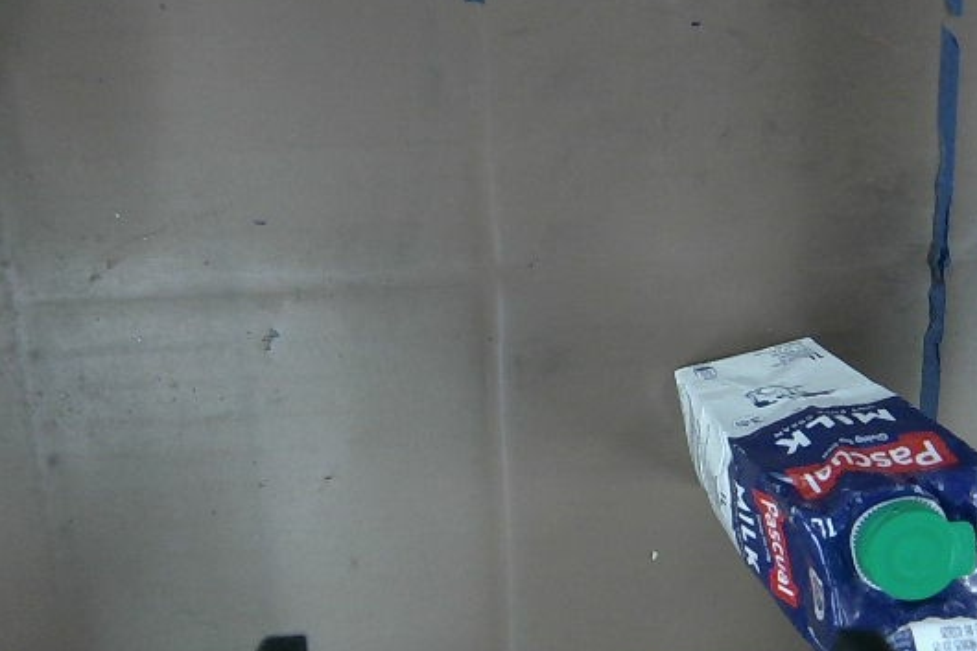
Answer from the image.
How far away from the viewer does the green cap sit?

27.6 centimetres.

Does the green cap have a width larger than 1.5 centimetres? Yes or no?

Yes.

